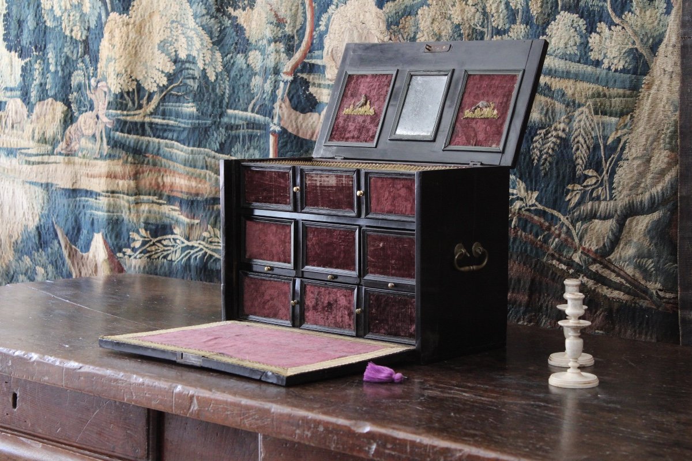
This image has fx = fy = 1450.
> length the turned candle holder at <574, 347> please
About 0.13 meters.
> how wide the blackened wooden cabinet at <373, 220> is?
About 0.44 meters.
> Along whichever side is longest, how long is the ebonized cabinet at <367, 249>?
About 0.45 meters.
